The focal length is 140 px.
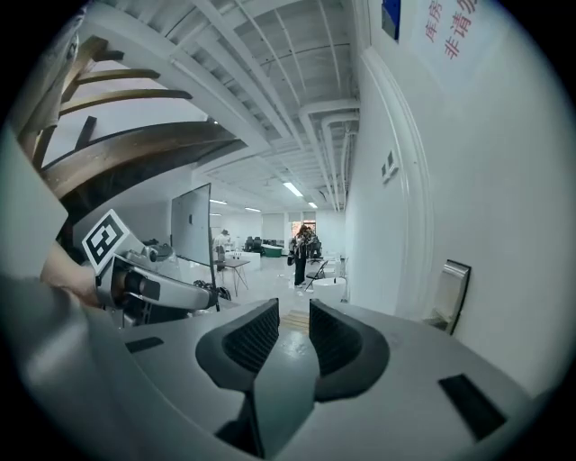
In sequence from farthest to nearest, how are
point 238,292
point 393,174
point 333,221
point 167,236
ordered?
point 333,221 → point 238,292 → point 167,236 → point 393,174

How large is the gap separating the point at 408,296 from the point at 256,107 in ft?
6.55

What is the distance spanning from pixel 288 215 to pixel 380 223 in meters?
3.91

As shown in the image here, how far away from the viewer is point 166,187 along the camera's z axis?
5.601 feet

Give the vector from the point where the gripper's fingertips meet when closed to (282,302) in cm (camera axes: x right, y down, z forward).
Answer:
(-16.7, 141.9, 254.2)

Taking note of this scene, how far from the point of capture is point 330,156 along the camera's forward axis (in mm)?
1697

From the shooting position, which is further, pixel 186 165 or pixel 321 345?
pixel 186 165

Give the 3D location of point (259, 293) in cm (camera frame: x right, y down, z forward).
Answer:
(-73.7, 145.4, 305.7)

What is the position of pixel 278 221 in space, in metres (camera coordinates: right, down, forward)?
(-0.408, -0.385, 4.624)

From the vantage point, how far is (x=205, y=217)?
1.33 meters

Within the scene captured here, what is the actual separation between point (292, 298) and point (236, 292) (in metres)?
1.28

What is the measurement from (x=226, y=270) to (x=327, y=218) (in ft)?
11.34

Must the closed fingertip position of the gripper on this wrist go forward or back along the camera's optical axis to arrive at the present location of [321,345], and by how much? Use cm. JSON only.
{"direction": "back", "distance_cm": 2.5}

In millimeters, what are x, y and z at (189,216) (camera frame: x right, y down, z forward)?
(-1284, -201, 1495)

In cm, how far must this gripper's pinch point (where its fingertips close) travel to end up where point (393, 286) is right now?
58.6

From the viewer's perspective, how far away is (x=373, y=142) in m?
0.66

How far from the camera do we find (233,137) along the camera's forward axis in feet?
4.50

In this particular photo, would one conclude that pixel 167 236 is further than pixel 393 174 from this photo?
Yes

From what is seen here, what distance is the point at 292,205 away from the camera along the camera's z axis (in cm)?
428.8

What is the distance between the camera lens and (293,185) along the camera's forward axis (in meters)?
3.16

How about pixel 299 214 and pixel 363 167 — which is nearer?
pixel 363 167

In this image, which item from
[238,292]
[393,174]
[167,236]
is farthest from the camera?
[238,292]

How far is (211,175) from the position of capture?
9.454ft

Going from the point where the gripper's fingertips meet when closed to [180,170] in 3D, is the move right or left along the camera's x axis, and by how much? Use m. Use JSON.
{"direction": "left", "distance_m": 1.943}

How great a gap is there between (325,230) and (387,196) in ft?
12.86

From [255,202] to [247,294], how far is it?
2.69 metres

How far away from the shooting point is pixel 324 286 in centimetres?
253.7
